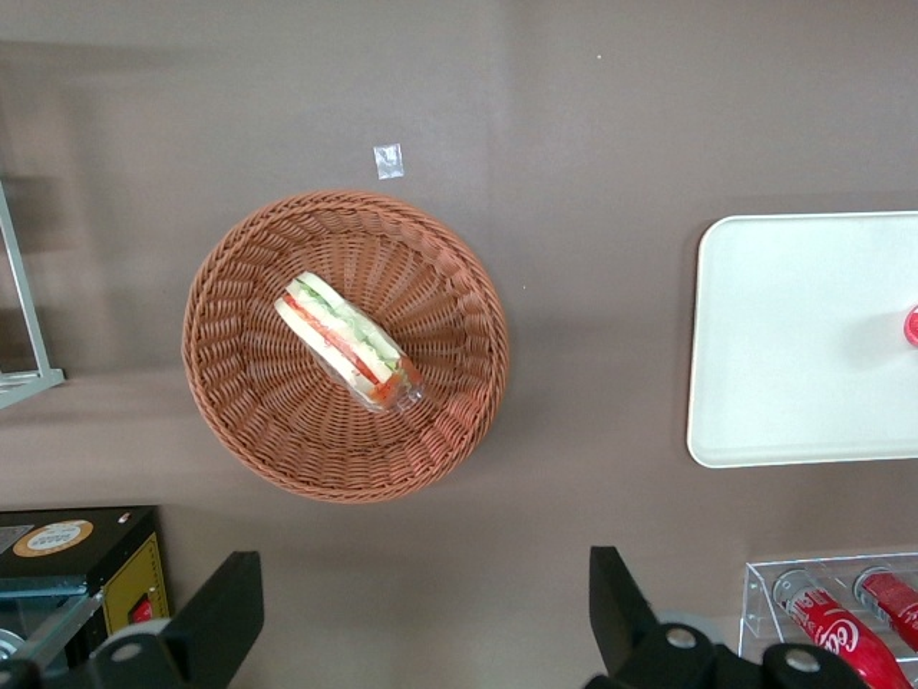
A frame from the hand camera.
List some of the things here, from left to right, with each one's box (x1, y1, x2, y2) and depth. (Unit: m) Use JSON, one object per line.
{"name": "white metal stand", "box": [0, 184, 65, 409], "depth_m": 0.517}
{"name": "black yellow box", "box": [0, 505, 169, 669], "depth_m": 0.471}
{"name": "brown wicker basket", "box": [184, 191, 509, 502], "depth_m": 0.558}
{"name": "wrapped sandwich", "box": [274, 273, 422, 411], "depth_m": 0.457}
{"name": "small silver square", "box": [374, 144, 404, 179], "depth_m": 0.525}
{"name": "white rectangular tray", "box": [687, 212, 918, 468], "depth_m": 0.579}
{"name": "clear plastic bin", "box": [739, 553, 918, 685], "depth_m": 0.649}
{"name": "red Coca-Cola bottle", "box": [773, 570, 911, 689], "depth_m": 0.570}

